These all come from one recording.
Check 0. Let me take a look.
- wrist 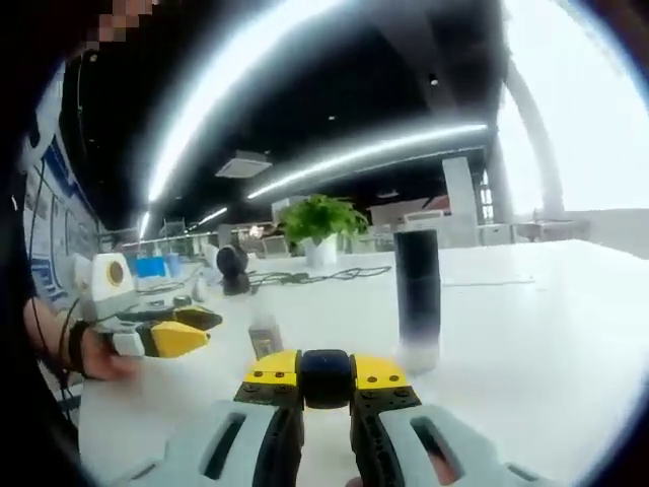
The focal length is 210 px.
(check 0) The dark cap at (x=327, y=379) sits 85 millimetres from the camera.
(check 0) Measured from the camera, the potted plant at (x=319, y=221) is 828 millimetres away.
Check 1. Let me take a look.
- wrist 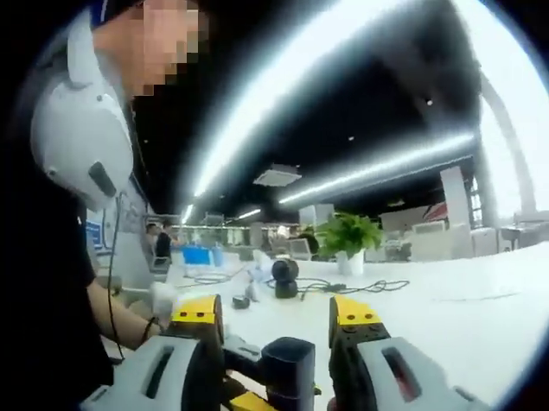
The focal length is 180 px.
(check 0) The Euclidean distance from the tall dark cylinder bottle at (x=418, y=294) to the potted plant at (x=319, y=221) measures 706 millimetres.
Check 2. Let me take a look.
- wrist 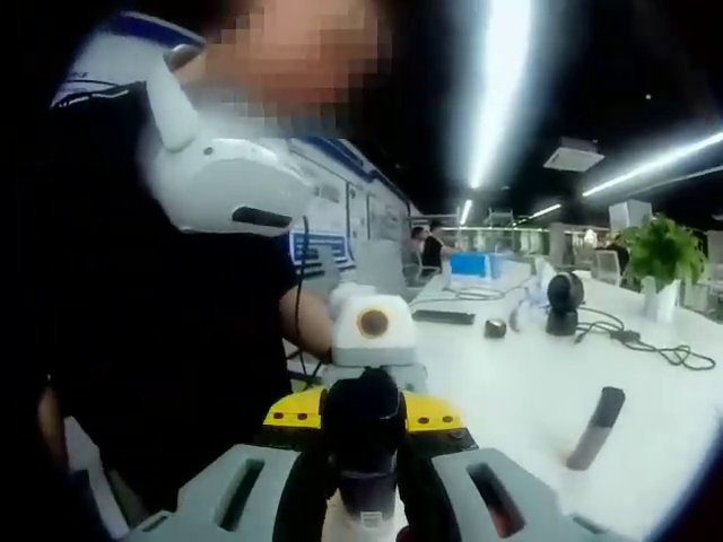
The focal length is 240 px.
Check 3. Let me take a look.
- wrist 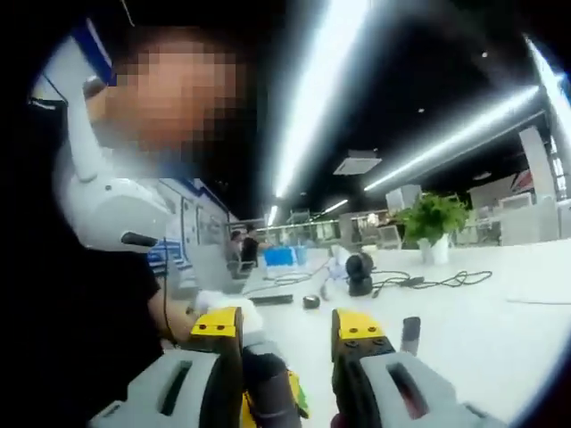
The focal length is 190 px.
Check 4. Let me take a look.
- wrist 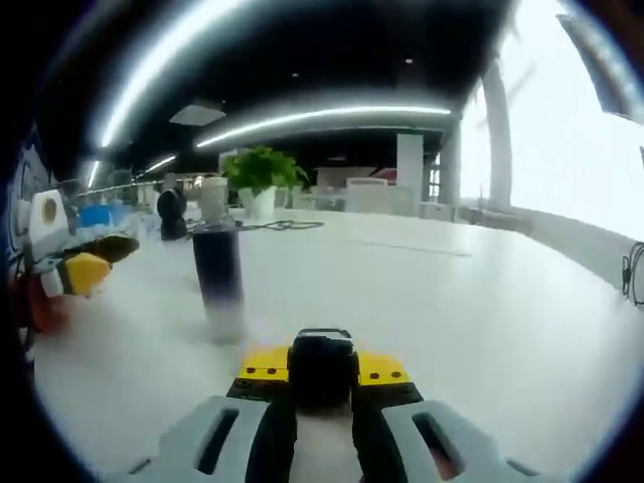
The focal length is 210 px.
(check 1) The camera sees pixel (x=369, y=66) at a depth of 1399 millimetres.
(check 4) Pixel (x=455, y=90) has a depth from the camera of 2174 millimetres.
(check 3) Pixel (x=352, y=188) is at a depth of 5159 millimetres.
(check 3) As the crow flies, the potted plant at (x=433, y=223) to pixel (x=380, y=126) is 2638 millimetres.
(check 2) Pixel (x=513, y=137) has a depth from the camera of 2484 millimetres.
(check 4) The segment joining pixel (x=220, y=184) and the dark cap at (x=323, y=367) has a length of 130 millimetres.
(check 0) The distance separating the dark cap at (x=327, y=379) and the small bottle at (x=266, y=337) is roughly 97 millimetres.
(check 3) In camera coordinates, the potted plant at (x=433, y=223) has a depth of 616 millimetres.
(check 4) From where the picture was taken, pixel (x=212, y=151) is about 3880 millimetres away.
